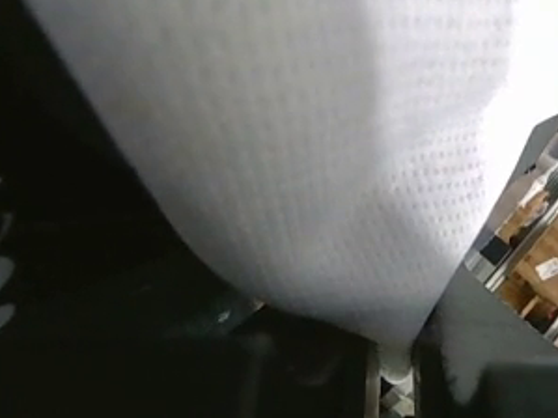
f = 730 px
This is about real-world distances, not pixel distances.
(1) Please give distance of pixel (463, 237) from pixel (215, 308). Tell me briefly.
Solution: The distance from pixel (463, 237) to pixel (215, 308) is 34 millimeters.
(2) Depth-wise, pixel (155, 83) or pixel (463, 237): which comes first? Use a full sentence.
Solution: In the depth comparison of pixel (155, 83) and pixel (463, 237), the closer one is pixel (155, 83).
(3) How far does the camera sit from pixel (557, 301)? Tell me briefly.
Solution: Measured from the camera, pixel (557, 301) is 3604 millimeters away.
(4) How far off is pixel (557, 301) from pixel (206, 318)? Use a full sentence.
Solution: The real-world distance between pixel (206, 318) and pixel (557, 301) is approximately 3817 millimeters.
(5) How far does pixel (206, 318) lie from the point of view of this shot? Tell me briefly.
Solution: From the lens, pixel (206, 318) is about 91 millimeters away.
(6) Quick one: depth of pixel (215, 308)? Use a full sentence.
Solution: From the viewpoint of this photo, pixel (215, 308) is 92 millimeters away.
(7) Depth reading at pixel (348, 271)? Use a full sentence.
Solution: The estimated depth of pixel (348, 271) from the camera is 84 millimeters.
